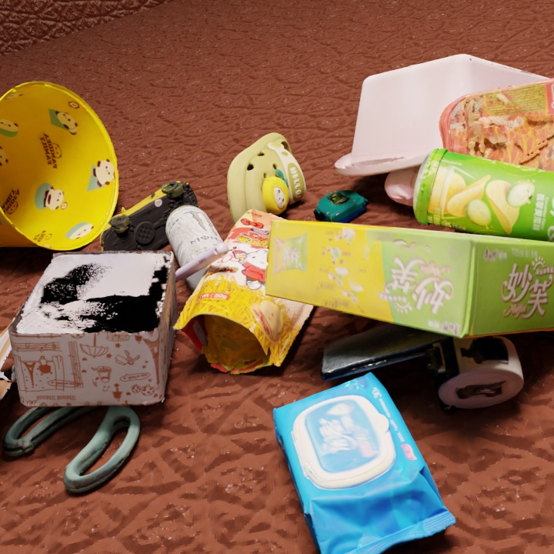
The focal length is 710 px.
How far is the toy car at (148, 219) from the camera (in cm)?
91.7
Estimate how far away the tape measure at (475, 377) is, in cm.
53.1
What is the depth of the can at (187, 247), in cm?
83.4
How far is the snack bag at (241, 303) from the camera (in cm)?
72.0
